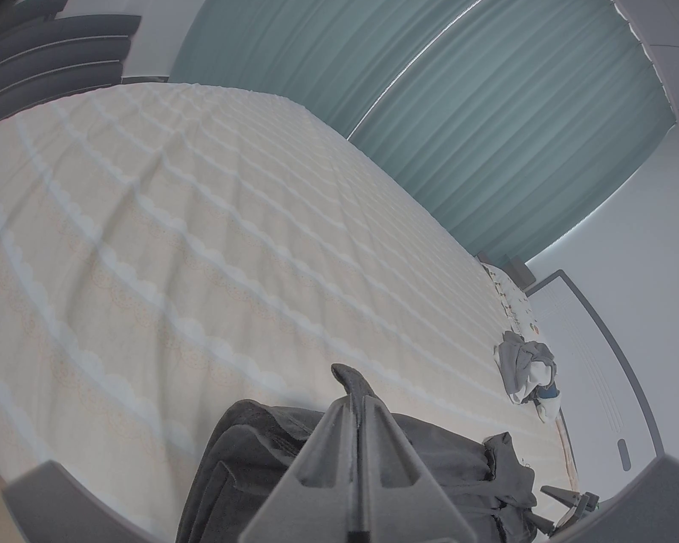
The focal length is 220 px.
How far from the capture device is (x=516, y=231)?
1439mm

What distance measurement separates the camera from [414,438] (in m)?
0.212

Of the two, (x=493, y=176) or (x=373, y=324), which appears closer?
(x=373, y=324)

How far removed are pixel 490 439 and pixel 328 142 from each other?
1.046 meters

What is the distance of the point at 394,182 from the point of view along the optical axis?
44.12 inches

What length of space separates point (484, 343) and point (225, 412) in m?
0.659

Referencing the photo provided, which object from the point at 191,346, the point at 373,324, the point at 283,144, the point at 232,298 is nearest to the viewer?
the point at 191,346

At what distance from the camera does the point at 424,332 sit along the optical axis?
0.378m

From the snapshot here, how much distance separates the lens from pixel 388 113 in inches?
48.17

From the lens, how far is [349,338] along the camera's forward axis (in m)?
0.266

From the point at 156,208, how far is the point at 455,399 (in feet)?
1.673

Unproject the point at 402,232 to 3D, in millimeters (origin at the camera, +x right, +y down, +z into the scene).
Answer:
(187, -117, 642)

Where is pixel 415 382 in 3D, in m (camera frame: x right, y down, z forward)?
(0.108, 0.159, 0.284)

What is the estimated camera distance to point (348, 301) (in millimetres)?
309

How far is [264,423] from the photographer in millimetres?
132

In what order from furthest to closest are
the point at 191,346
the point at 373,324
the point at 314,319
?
the point at 373,324 → the point at 314,319 → the point at 191,346

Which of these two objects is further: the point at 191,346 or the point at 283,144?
the point at 283,144

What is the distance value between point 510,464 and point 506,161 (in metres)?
1.665

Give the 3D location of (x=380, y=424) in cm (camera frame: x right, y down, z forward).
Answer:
(1.4, 5.3, 6.5)

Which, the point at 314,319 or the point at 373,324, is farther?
the point at 373,324

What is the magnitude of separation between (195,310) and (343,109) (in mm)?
1539

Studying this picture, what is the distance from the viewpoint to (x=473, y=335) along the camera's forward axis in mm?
522

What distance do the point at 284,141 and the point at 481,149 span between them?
4.373ft
